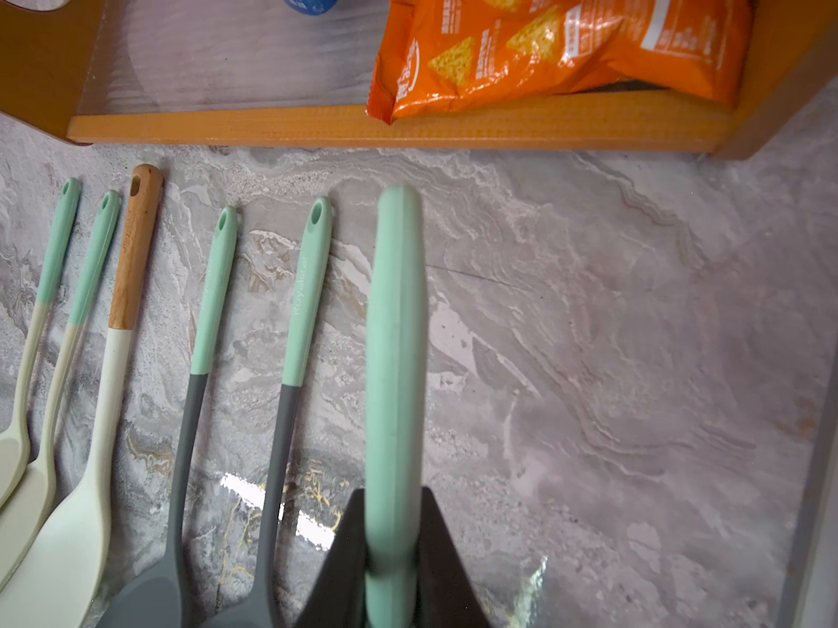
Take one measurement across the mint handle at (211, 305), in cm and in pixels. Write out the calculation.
True span ≈ 10.9 cm
Endpoints: (198, 374), (230, 207)
Span in pixels = sqrt((230 - 198)^2 + (374 - 207)^2) = 170 px
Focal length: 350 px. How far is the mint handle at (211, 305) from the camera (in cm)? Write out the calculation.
Depth = focal length * true span / span in pixels = 350 * 10.9 / 170 = 22.4 cm
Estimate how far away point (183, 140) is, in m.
0.257
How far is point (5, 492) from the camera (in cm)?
29.5
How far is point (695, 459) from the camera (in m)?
0.140
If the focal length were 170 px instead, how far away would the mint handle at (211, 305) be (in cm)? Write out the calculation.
Depth = focal length * true span / span in pixels = 170 * 10.9 / 170 = 10.9 cm
